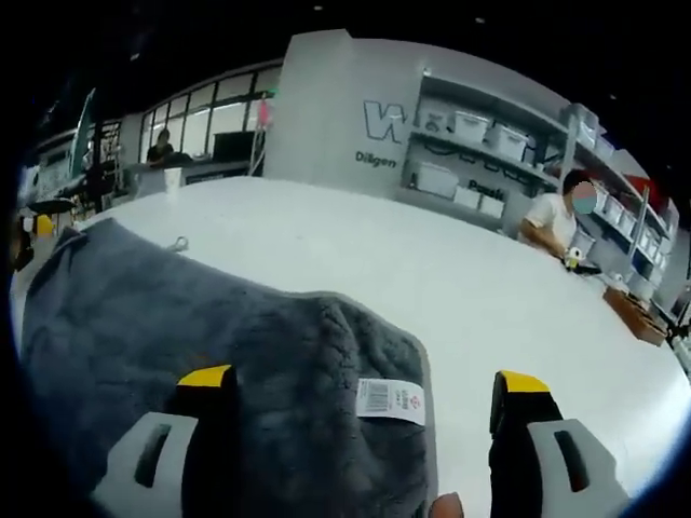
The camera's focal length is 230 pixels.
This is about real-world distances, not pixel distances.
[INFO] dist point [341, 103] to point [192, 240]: 265 centimeters
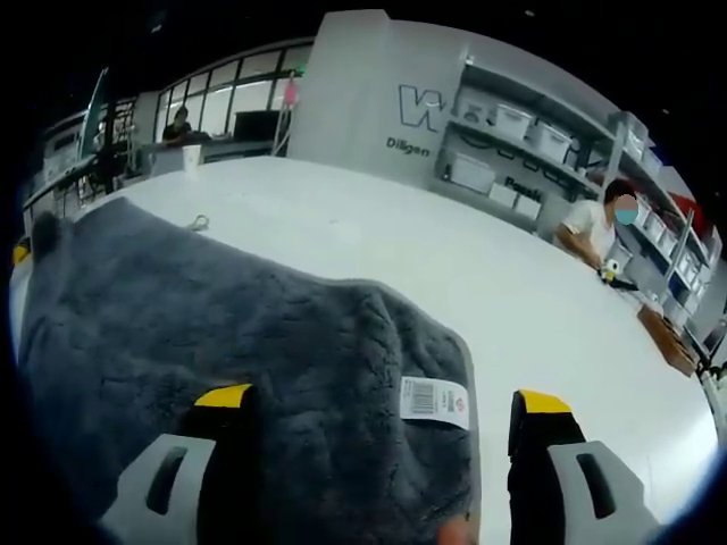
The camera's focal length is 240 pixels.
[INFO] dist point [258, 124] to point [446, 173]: 294 centimeters
